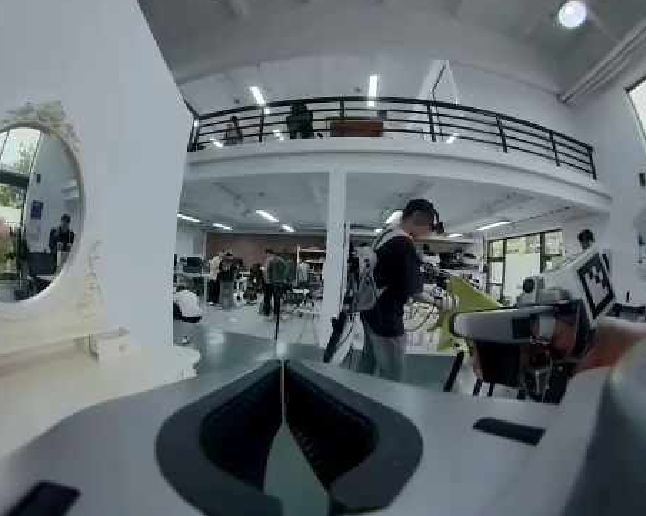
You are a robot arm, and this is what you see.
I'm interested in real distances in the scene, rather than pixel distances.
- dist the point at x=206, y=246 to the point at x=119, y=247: 515 cm
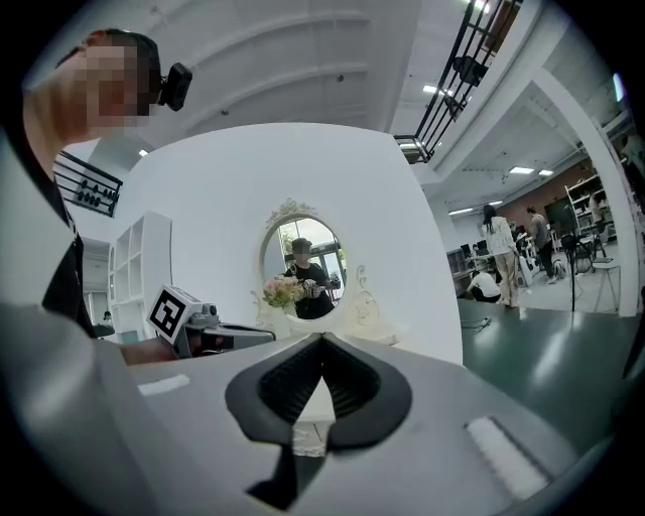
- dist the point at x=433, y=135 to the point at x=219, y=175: 385 cm
